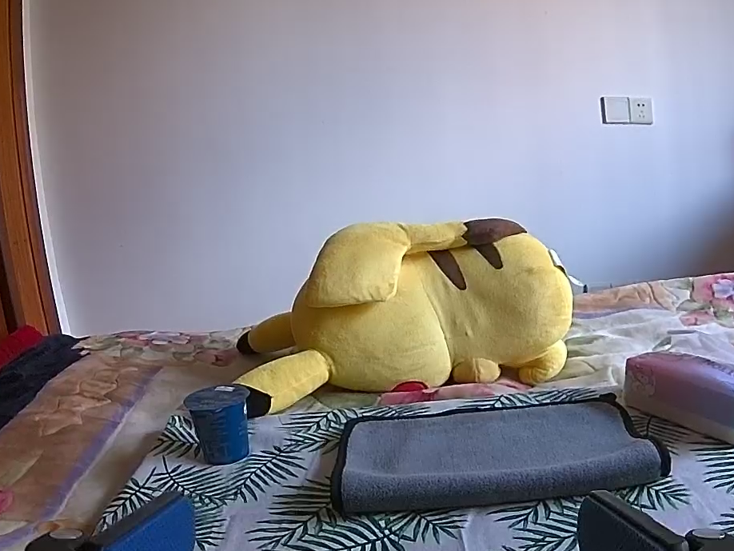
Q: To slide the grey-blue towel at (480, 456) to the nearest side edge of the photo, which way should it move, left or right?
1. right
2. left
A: 1
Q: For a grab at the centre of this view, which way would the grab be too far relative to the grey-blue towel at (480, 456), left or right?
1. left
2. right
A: 1
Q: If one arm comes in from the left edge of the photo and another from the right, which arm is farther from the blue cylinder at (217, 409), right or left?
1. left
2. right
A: 2
